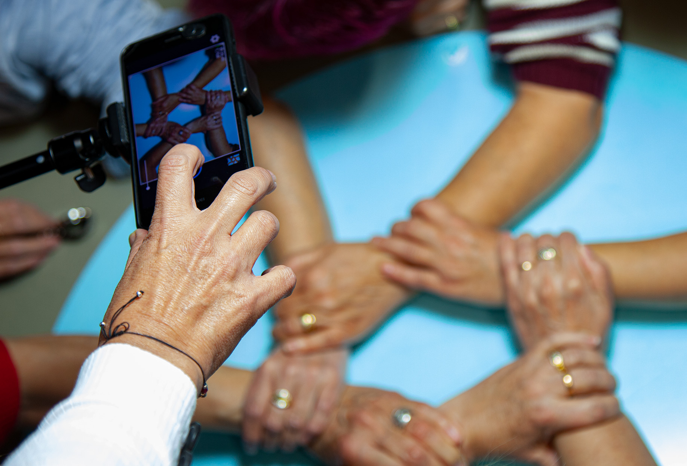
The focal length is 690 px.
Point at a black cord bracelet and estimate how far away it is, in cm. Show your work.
Pixel: (125, 330)
Edge pixels: (113, 317), (206, 382)
Size in pixels = √((206 - 113)² + (382 - 317)²) = 113 px
True size ≈ 6.2 cm
Distance = focal length · true size / size in pixels = 690 · 6.2 / 113 = 37.9 cm
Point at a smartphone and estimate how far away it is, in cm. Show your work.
Pixel: (187, 107)
Edge pixels: (147, 227), (201, 18)
Size in pixels = √((201 - 147)² + (227 - 18)²) = 216 px
True size ≈ 13.8 cm
Distance = focal length · true size / size in pixels = 690 · 13.8 / 216 = 44.1 cm
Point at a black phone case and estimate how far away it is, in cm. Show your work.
Pixel: (236, 88)
Edge pixels: (147, 227), (206, 16)
Size in pixels = √((206 - 147)² + (227 - 16)²) = 219 px
True size ≈ 14.1 cm
Distance = focal length · true size / size in pixels = 690 · 14.1 / 219 = 44.4 cm
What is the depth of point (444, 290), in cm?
66.0
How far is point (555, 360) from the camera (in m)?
0.598
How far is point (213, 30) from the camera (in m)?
0.454
